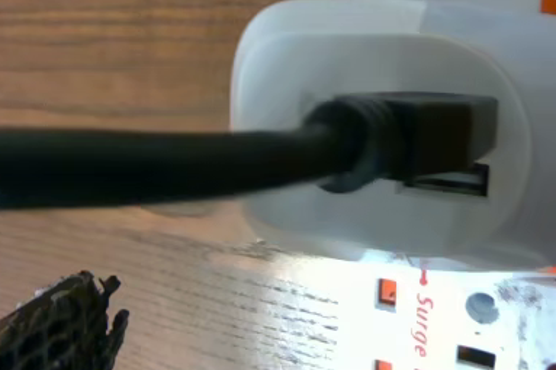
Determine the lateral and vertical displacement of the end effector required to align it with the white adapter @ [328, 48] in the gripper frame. right by 1 millimetre, then up by 50 millimetres
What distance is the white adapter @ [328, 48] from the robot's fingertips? 51 millimetres
